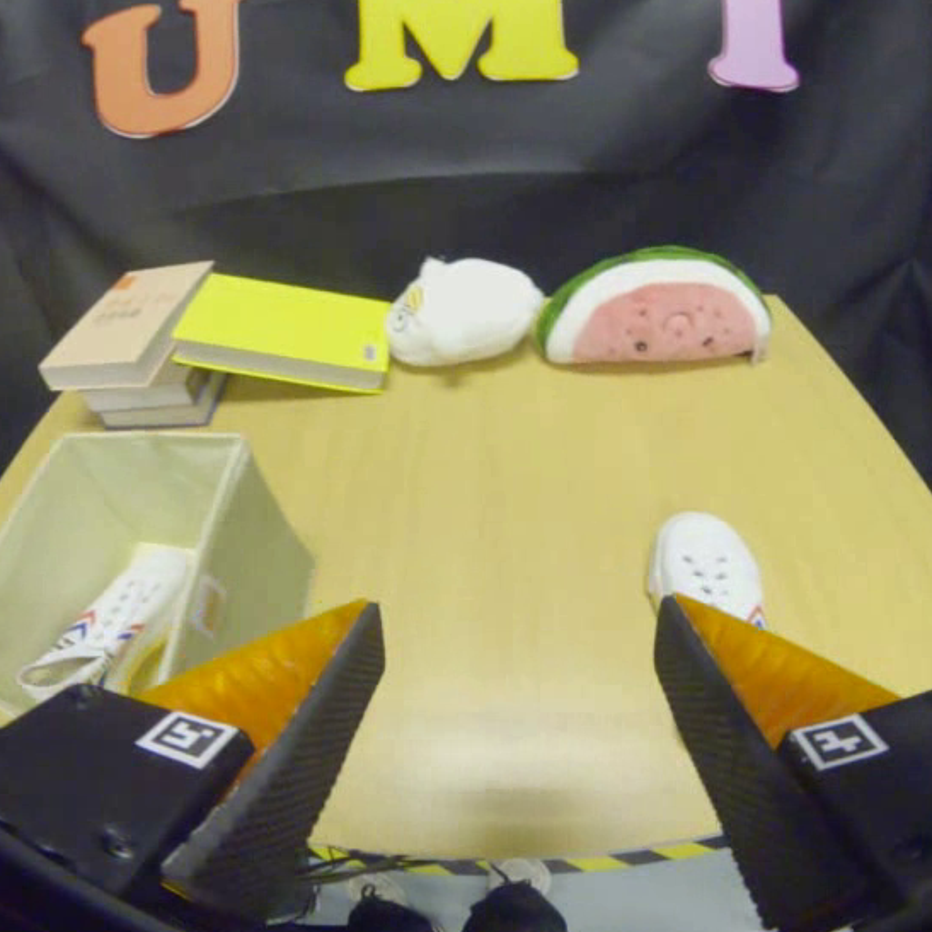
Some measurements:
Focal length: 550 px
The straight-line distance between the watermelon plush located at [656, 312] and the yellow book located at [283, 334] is 44.1 cm.
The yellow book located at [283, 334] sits 60.3 cm from the camera.
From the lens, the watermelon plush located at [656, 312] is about 62.8 cm away.
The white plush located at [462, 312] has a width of 18.3 cm.
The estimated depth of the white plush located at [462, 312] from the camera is 63.1 cm.
